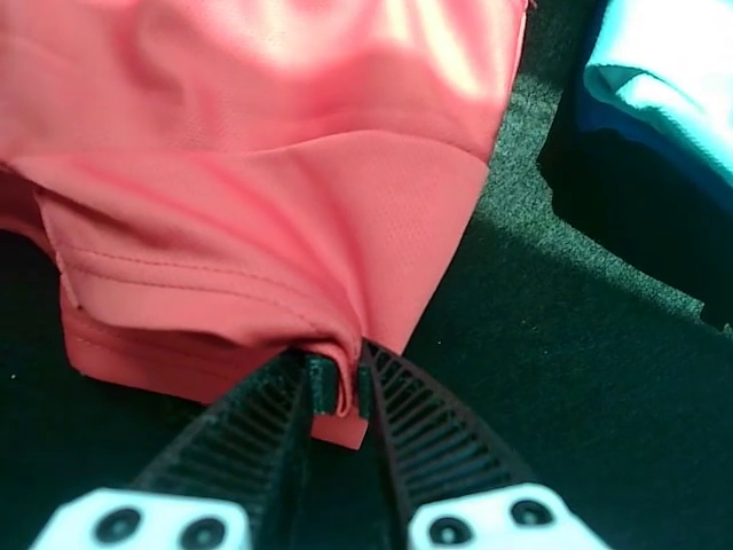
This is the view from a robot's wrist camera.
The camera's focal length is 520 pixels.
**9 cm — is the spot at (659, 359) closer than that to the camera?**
no

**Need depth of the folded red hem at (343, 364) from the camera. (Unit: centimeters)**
Approximately 12.8 cm.

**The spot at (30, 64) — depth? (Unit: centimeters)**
15.6 cm from the camera.

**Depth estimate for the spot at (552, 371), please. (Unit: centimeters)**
The spot at (552, 371) sits about 22.2 cm away.

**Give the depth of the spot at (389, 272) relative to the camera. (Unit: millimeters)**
The camera is 162 mm from the spot at (389, 272).

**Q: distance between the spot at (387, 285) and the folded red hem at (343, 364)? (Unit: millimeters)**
About 41 mm.

